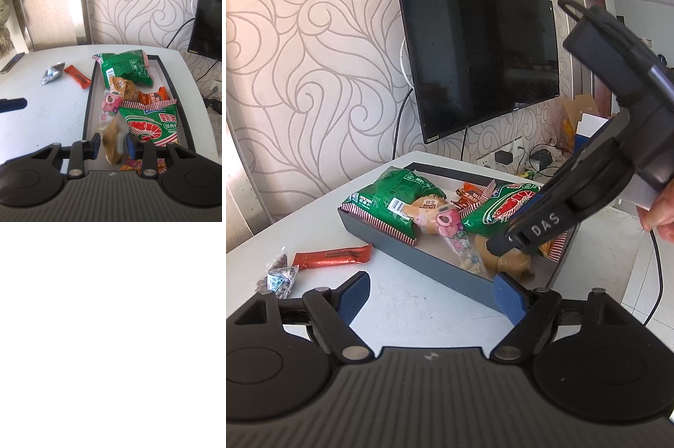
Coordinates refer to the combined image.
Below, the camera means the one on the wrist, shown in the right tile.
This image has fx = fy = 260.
Question: What is the depth value of the red bar seen at <333, 256>? Measure in mm. A rough figure will do.
Answer: 327 mm.

Question: Relative to the camera, is the television seen at <485, 62> farther off than the tray seen at <433, 265>? True or false?
Answer: True.

Question: Estimate how far from the lens the spot at <564, 264> is. Measure in mm. A rough figure will do.
Answer: 293 mm.

Question: I'm trying to figure out if the spot at <482, 304> or the spot at <250, 329> is closer to the camera. Which?
Answer: The spot at <250, 329>.

Question: How far apart are the spot at <250, 329> and the tray seen at <433, 265> in real space, point to point? Measure in mm. A rough figure will do.
Answer: 221 mm.

Question: How far does the spot at <422, 89> lie from the point of view of this shot? Measure in mm. A rough figure will do.
Answer: 663 mm.

Question: Find the distance between the spot at <604, 379> and the camera. Measure in mm. A rough figure will do.
Answer: 47 mm.

Question: What distance separates the spot at <536, 322> from the camera? Measure in mm. A rough figure will do.
Answer: 76 mm.

